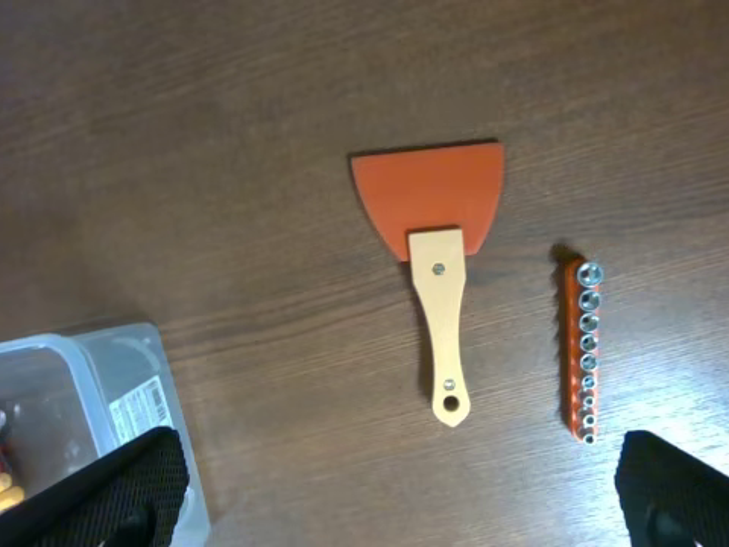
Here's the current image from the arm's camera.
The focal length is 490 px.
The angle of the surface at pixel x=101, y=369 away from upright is 9 degrees.
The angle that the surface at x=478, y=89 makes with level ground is 0 degrees.
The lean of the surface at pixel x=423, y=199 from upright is 85 degrees.
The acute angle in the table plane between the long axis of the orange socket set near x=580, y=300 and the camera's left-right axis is 88 degrees.
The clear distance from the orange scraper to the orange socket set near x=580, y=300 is 51 millimeters.
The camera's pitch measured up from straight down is 8 degrees.
